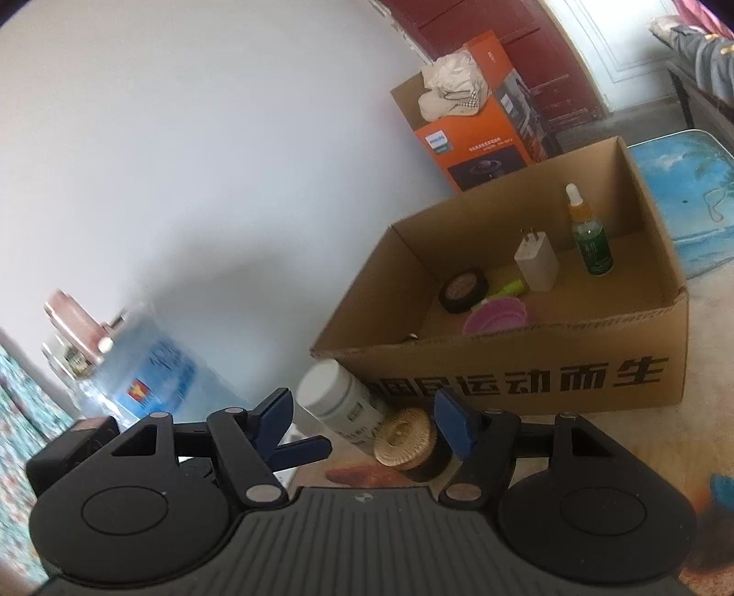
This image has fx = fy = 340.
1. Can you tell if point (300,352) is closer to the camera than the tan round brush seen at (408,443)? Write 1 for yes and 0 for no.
0
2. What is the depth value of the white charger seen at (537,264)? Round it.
About 30 cm.
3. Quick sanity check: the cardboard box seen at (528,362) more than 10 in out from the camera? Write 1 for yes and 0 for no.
0
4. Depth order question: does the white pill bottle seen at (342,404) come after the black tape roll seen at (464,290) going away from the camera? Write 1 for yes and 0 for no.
0
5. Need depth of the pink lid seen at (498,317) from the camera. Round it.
About 33 cm.
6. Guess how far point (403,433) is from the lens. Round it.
About 27 cm.
